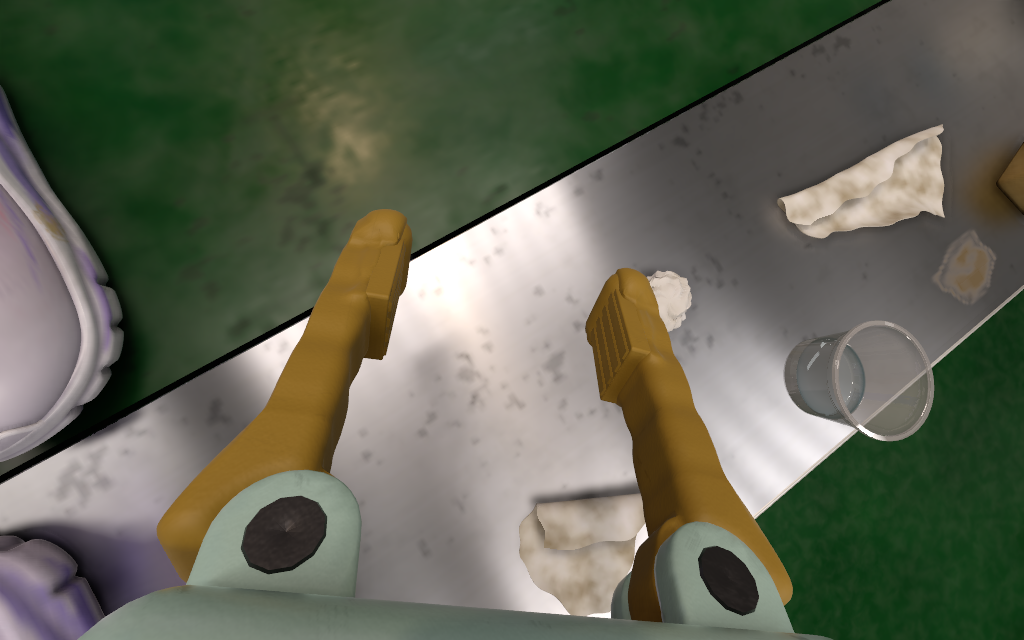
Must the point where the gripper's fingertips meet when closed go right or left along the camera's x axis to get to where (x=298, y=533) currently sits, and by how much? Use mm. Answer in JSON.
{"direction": "left", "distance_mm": 25}

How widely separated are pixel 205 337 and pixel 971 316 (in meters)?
0.52

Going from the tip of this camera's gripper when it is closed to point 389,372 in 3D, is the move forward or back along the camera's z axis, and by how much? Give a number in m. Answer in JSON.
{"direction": "forward", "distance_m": 0.091}

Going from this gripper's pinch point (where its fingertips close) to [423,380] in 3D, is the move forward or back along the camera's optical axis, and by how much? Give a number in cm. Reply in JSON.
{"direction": "forward", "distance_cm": 9.3}

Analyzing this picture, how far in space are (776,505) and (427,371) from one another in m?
1.28

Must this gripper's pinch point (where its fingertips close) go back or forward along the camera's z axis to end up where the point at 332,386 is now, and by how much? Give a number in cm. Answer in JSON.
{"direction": "back", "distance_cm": 6.2}

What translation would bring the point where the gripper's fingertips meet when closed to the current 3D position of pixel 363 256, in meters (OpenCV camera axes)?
(-0.037, -0.004, -0.030)

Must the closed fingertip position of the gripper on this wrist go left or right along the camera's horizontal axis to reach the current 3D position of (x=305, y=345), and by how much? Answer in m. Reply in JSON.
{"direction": "left", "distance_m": 0.039}

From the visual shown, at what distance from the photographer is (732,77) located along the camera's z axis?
29.2 cm

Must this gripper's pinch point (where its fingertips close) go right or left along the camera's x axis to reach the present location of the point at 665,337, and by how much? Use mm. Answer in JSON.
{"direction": "right", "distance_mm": 47}

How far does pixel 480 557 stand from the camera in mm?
224

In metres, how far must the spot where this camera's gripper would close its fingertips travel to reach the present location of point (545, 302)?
0.11

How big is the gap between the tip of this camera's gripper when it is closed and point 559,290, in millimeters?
118

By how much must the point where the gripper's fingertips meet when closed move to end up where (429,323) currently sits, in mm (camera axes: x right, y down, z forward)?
(-46, 15, 97)

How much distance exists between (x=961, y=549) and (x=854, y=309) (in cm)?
160.0

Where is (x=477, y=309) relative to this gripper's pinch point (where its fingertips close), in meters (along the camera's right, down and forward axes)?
(-0.019, 0.007, 0.103)

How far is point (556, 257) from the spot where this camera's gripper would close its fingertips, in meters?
0.12

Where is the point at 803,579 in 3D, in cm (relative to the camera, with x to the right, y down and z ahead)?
(80.4, 71.6, 110.4)

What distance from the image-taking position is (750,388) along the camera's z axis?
264 millimetres

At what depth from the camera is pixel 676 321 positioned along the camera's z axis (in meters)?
0.24
